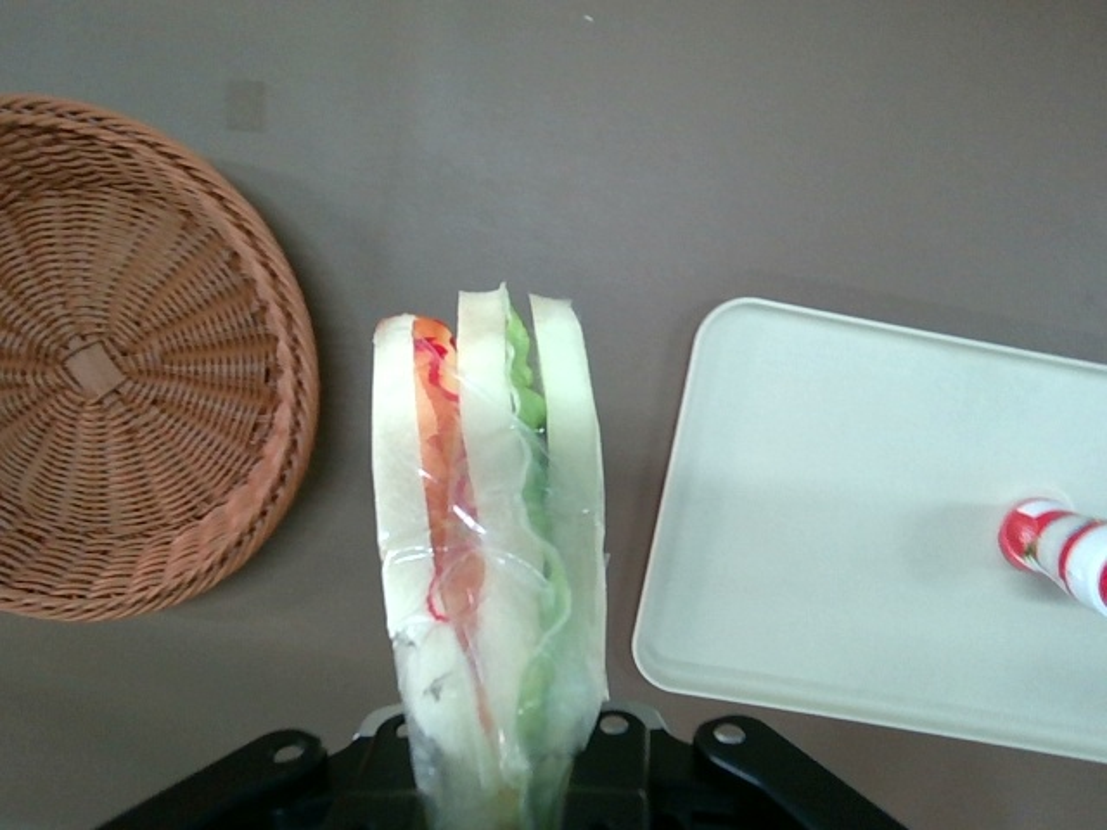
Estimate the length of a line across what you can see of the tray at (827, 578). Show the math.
Actual size ~ 26.8 cm
Edge pixels: (866, 721), (929, 333)
Apparent size = sqrt((929 - 866)**2 + (721 - 333)**2) = 393 px
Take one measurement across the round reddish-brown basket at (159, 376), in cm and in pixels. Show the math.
Actual size ~ 26.6 cm
Edge pixels: (159, 134), (159, 607)
Apparent size = 607 - 134 = 473 px
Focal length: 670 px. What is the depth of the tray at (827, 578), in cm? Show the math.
Distance = focal length * actual size / apparent size = 670 * 26.8 / 393 = 45.7 cm
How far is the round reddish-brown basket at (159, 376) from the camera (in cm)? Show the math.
Distance = focal length * actual size / apparent size = 670 * 26.6 / 473 = 37.7 cm
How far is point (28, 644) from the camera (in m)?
0.46
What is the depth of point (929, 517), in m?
0.44
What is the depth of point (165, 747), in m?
0.47
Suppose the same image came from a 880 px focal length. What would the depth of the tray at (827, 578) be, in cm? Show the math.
Distance = focal length * actual size / apparent size = 880 * 26.8 / 393 = 60.0 cm
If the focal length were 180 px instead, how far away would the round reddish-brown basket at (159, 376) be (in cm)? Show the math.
Distance = focal length * actual size / apparent size = 180 * 26.6 / 473 = 10.1 cm
